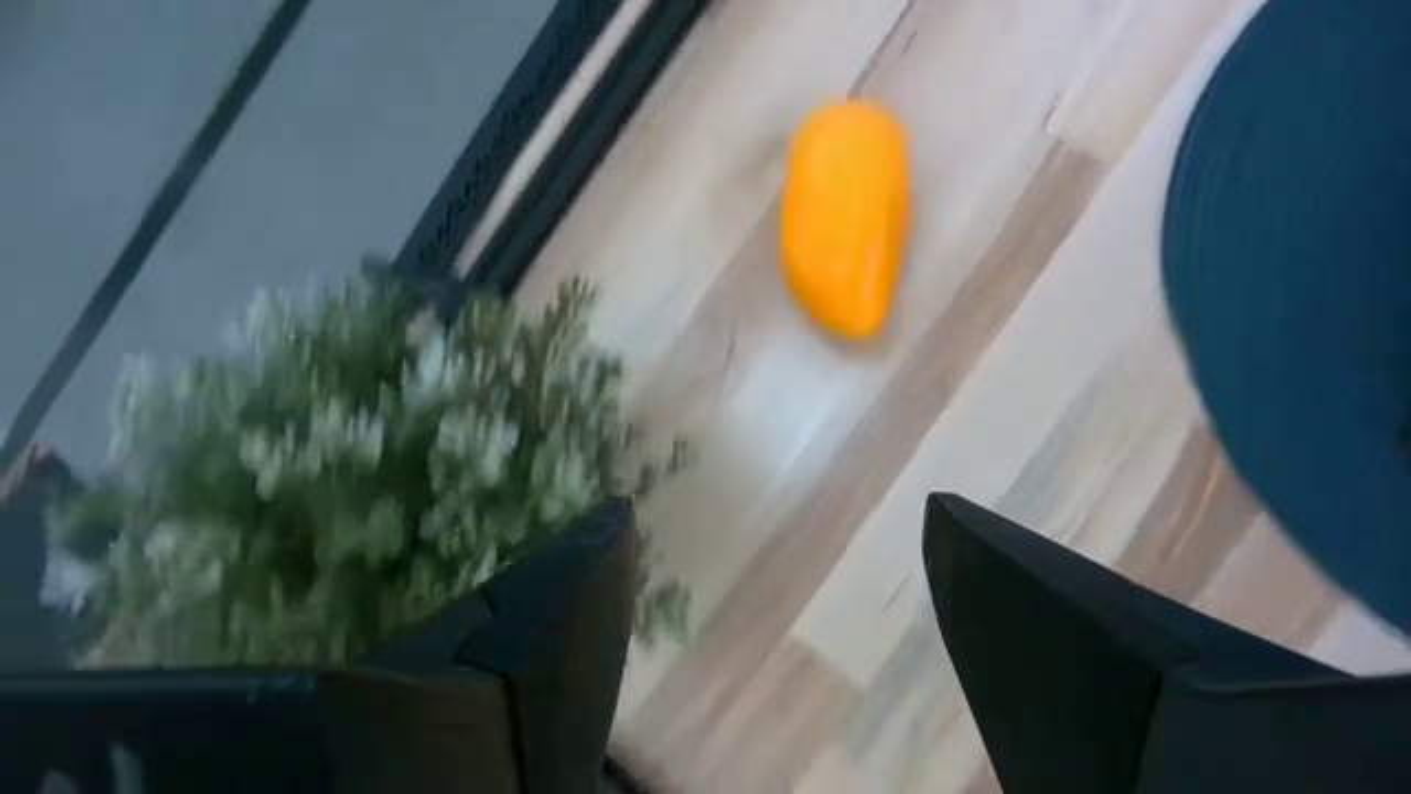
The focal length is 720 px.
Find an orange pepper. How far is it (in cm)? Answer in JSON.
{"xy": [845, 228], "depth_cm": 31.1}
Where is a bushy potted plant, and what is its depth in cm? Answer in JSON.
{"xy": [356, 459], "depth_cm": 18.2}
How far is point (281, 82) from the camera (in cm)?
157.0
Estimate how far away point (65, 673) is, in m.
0.036
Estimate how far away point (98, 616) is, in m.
0.191
